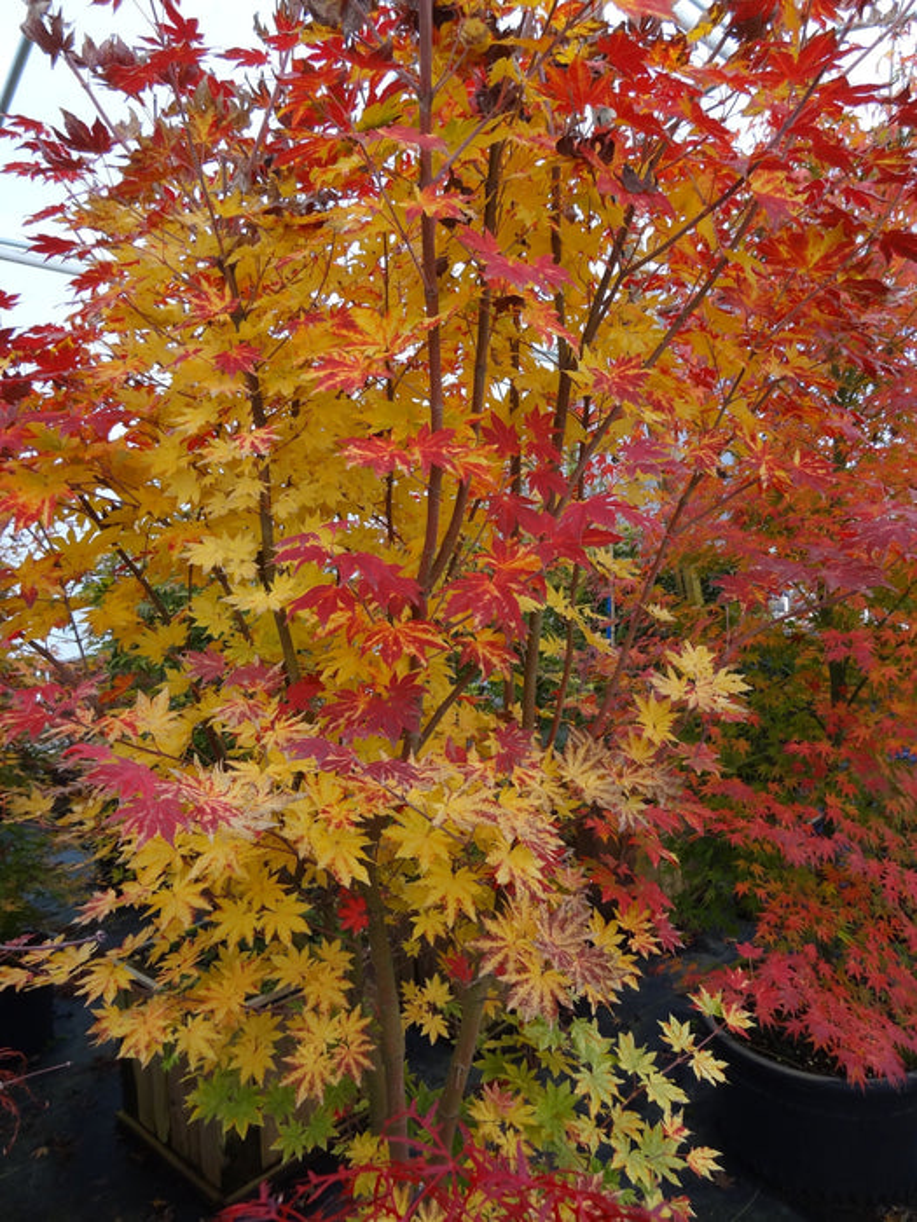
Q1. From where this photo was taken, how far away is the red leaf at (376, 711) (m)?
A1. Its depth is about 0.807 meters.

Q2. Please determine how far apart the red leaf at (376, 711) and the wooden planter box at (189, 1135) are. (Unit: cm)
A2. roughly 103.0 centimeters

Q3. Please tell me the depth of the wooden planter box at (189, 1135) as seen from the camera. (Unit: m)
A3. Estimated at 1.482 meters.

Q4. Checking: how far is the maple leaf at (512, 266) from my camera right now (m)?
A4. The camera is 0.735 meters from the maple leaf at (512, 266).

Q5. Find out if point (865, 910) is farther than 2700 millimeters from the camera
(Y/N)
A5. N

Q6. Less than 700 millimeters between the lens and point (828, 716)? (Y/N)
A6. N

